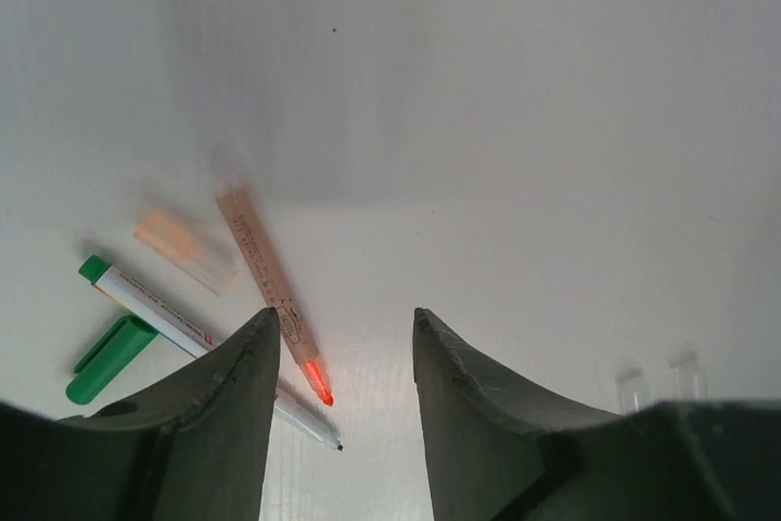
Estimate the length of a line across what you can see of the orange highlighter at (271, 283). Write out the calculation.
Real size ~ 10.6 cm
Edge pixels: (223, 175), (327, 405)
Apparent size = sqrt((327 - 223)**2 + (405 - 175)**2) = 252 px
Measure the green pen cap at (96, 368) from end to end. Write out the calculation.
Real size ~ 4.2 cm
Edge pixels: (69, 396), (143, 322)
Apparent size = sqrt((143 - 69)**2 + (396 - 322)**2) = 105 px
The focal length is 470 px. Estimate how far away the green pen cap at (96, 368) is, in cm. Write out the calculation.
Depth = focal length * real size / apparent size = 470 * 4.2 / 105 = 18.8 cm
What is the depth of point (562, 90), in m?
0.19
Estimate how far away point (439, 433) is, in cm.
10.3
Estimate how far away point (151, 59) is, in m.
0.16
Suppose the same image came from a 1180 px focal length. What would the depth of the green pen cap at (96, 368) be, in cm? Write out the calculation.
Depth = focal length * real size / apparent size = 1180 * 4.2 / 105 = 47.2 cm
